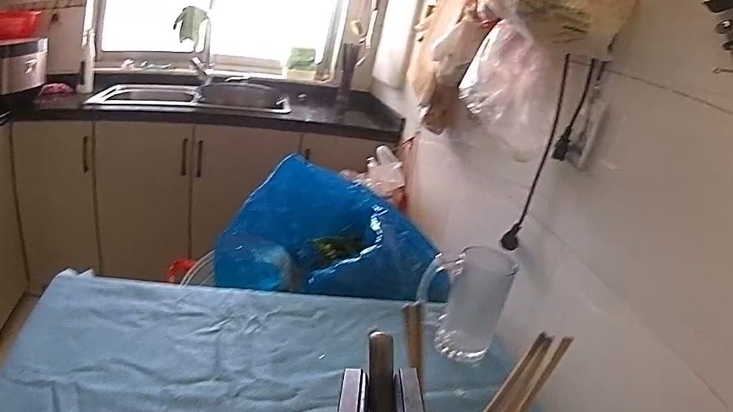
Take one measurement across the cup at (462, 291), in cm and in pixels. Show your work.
True size ≈ 16.5 cm
Edge pixels: (440, 353), (479, 246)
Size in the image = √((479 − 440)² + (353 − 246)²) = 114 px
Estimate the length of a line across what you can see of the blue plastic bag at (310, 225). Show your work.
True size ≈ 38.8 cm
Edge pixels: (234, 219), (423, 234)
Size in the image = √((423 − 234)² + (234 − 219)²) = 190 px
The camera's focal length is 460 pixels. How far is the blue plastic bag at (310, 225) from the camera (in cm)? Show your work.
Depth = focal length × true size ÷ size in the image = 460 × 38.8 ÷ 190 = 93.9 cm
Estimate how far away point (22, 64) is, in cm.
107.5
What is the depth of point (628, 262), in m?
0.584
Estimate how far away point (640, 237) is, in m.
0.564
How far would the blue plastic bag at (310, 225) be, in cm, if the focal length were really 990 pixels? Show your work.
Depth = focal length × true size ÷ size in the image = 990 × 38.8 ÷ 190 = 202.2 cm
